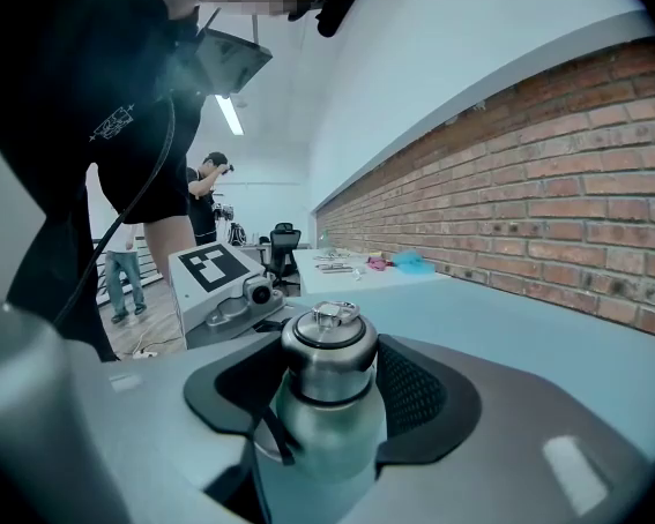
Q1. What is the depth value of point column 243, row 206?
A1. ~351.2cm

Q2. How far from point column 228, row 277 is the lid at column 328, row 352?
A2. ~12.4cm

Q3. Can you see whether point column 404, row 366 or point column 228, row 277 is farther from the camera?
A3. point column 228, row 277

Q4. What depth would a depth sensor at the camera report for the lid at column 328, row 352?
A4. ~7.5cm

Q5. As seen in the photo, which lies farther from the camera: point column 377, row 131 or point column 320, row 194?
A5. point column 320, row 194

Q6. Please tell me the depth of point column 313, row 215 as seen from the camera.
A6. ~372.3cm

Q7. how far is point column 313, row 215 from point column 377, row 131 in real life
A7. ~295.0cm

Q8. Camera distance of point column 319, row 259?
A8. ~113.8cm

